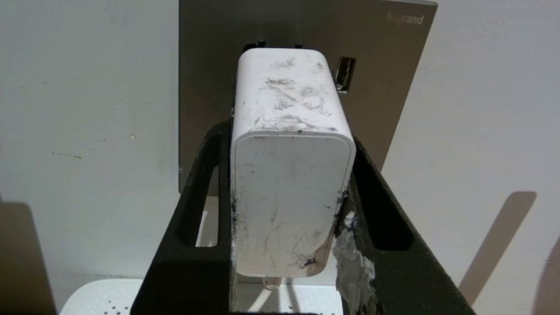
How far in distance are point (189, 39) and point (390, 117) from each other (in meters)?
0.083

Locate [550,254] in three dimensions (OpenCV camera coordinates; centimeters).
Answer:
(14.4, 5.2, 21.4)

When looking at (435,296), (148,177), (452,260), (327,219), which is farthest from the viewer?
(452,260)

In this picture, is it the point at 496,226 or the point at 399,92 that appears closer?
the point at 399,92

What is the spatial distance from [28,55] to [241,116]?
3.83 inches

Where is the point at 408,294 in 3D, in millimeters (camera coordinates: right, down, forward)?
(24, 26, 74)

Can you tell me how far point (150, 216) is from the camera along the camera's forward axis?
0.180 metres

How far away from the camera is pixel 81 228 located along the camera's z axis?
181 mm

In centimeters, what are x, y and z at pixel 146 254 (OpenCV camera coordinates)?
(-7.1, 5.1, 19.4)

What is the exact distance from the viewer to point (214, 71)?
13.3 centimetres

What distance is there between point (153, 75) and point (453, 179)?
0.141 m

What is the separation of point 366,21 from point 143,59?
0.082m

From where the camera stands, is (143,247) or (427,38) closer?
(427,38)

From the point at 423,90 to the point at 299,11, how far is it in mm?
62

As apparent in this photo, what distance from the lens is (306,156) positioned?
0.315ft

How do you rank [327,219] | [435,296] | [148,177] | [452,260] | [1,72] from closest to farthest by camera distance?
1. [435,296]
2. [327,219]
3. [1,72]
4. [148,177]
5. [452,260]

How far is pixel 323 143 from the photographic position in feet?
0.308

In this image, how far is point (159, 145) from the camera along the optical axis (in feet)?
0.520

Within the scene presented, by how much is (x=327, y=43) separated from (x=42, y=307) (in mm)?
219

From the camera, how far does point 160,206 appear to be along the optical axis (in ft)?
0.581

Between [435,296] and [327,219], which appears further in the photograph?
[327,219]

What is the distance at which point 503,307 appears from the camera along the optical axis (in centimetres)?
23.7

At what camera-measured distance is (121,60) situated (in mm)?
137
